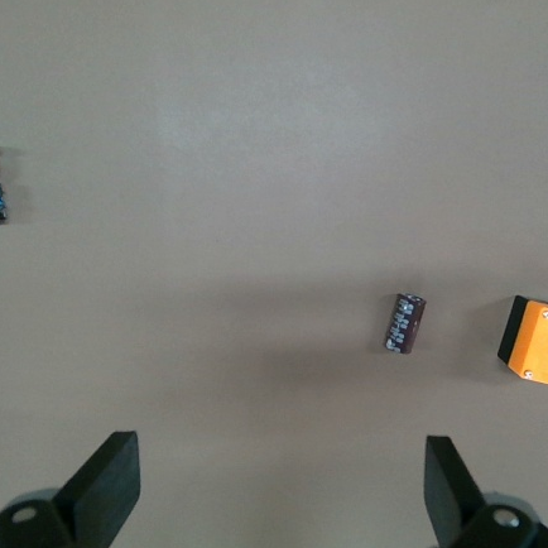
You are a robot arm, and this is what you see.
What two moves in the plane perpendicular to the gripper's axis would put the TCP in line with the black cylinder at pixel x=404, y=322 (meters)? Move 0.107 m to the right and 0.040 m down.
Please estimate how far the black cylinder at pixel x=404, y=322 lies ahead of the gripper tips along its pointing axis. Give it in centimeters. The black cylinder at pixel x=404, y=322 is 36.4 cm ahead.
